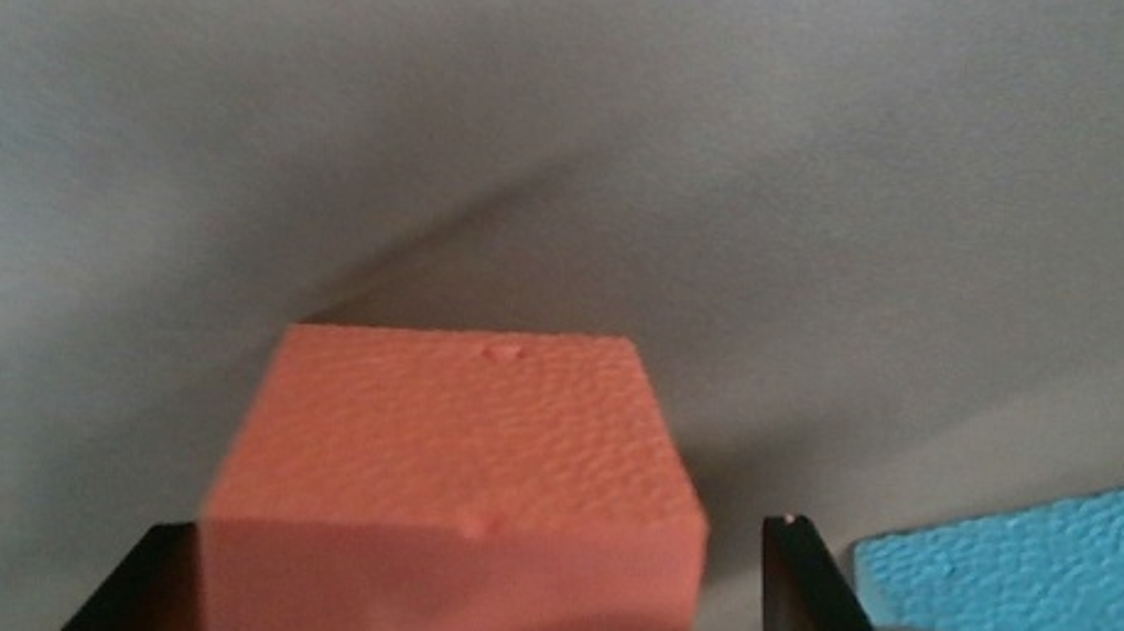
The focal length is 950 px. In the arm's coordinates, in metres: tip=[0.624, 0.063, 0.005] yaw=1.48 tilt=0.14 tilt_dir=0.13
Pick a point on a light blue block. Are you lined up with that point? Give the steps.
Light blue block: at (1073, 592)
Spot straight below the gripper: (486, 504)
Offset right in the image ≈ 0.101 m
Offset up in the image ≈ -0.011 m
Image right, in the arm's axes = (cos(yaw), sin(yaw)) = (cos(1.48), sin(1.48)) = (0.091, 0.996)
Image up, in the arm's axes = (-sin(yaw), cos(yaw)) = (-0.996, 0.091)
Move = offset right × image right + offset up × image up = 0.101 × (0.091, 0.996) + (-0.011) × (-0.996, 0.091) = (0.020, 0.100) m
Goal = tip + move = (0.624, 0.063) + (0.020, 0.100) = (0.644, 0.163) m
Distance to move = √(0.020² + 0.100²) = 0.102 m
Lined up (within 0.02 m)? 0.102 ≥ 0.02, so no
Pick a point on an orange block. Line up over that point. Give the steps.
Orange block: at (452, 531)
Spot straight below the gripper: (486, 504)
Offset right in the image ≈ -0.002 m
Offset up in the image ≈ 0.034 m (measured parallel to the ground, though from here the point appears below the landing spot)
Image right, in the arm's axes = (cos(yaw), sin(yaw)) = (cos(1.48), sin(1.48)) = (0.091, 0.996)
Image up, in the arm's axes = (-sin(yaw), cos(yaw)) = (-0.996, 0.091)
Move = offset right × image right + offset up × image up = -0.002 × (0.091, 0.996) + 0.034 × (-0.996, 0.091) = (-0.034, 0.001) m
Goal = tip + move = (0.624, 0.063) + (-0.034, 0.001) = (0.590, 0.064) m
Distance to move = √((-0.034)² + 0.001²) = 0.034 m
Already lined up (within 0.02 m)? 0.034 ≥ 0.02, so no
